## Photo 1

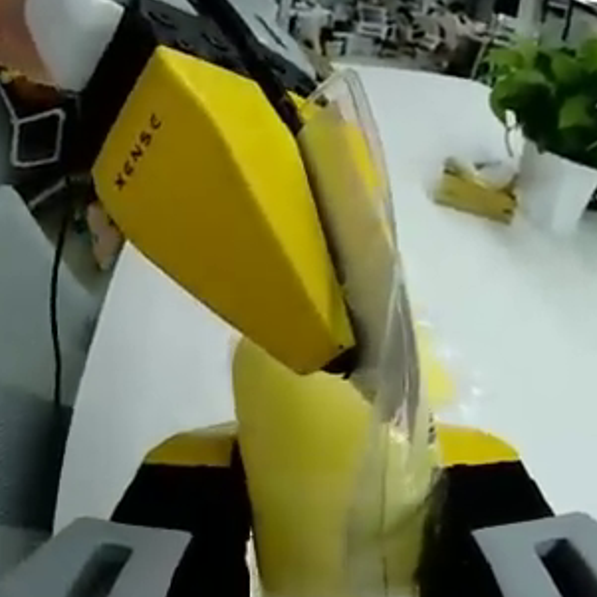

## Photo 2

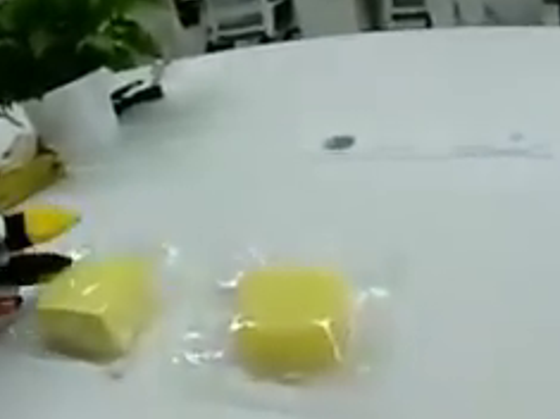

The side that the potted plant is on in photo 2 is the left.
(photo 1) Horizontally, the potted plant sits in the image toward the right.
